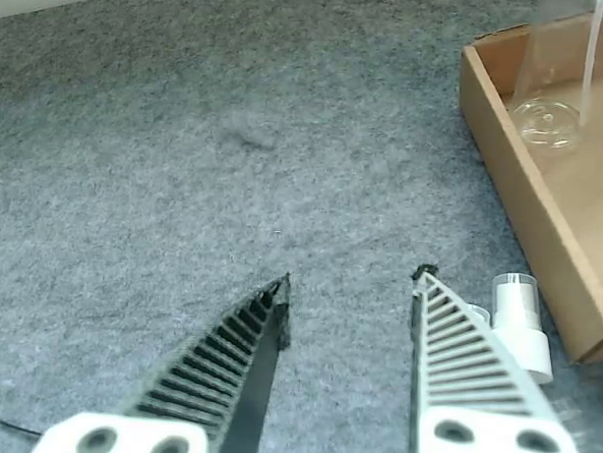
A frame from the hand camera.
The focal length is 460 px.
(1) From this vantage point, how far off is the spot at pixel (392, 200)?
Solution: About 24.0 centimetres.
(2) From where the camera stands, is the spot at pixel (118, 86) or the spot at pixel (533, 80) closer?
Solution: The spot at pixel (533, 80).
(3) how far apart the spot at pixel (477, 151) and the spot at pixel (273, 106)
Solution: About 12.6 centimetres.
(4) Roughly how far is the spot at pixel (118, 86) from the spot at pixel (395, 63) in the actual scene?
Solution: About 19.4 centimetres.
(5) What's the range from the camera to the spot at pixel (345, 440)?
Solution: About 18.8 centimetres.
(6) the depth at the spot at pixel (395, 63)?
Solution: About 29.0 centimetres.
